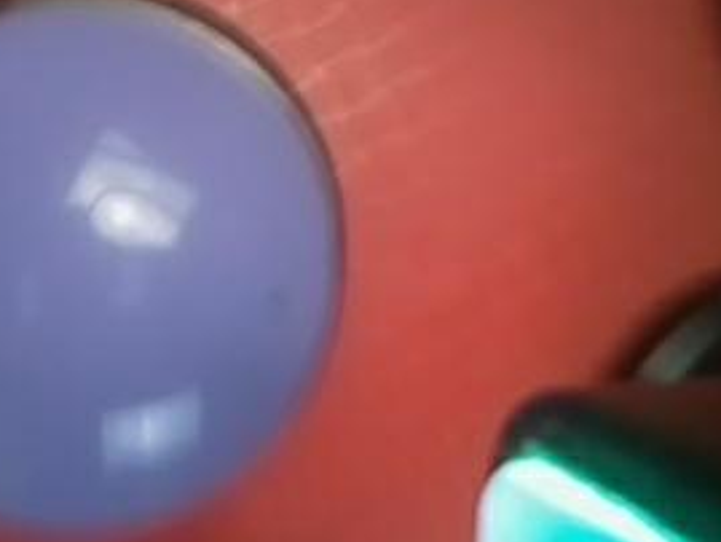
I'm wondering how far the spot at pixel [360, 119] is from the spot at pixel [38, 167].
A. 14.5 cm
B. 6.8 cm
B. 6.8 cm
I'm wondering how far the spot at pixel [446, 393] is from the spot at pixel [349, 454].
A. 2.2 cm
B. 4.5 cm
A. 2.2 cm
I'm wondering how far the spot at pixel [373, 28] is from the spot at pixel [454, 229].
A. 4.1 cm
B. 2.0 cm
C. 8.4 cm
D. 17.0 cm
A. 4.1 cm
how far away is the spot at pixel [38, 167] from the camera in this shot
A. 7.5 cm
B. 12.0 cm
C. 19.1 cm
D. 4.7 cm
B. 12.0 cm
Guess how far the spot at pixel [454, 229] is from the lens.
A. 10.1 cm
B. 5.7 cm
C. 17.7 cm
C. 17.7 cm
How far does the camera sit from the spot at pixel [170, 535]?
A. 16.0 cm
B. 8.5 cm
A. 16.0 cm
